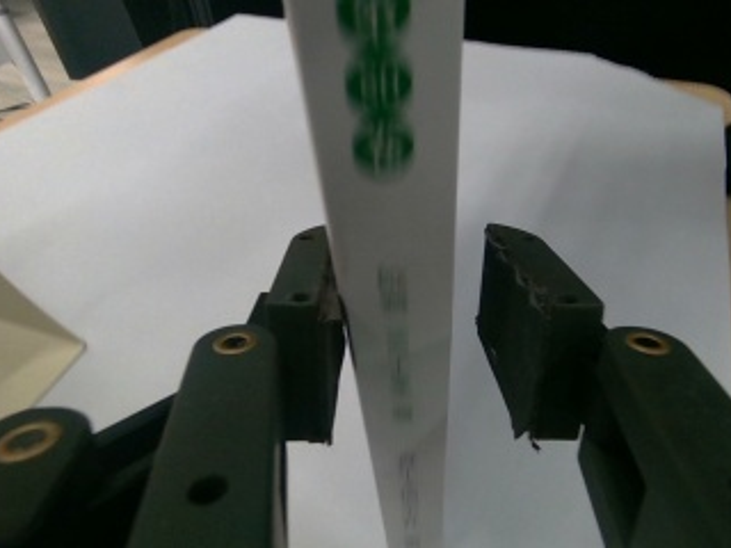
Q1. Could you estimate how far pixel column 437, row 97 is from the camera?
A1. 0.062 m.

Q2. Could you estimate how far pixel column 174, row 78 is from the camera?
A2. 0.450 m.

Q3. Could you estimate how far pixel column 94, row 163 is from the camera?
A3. 0.350 m.

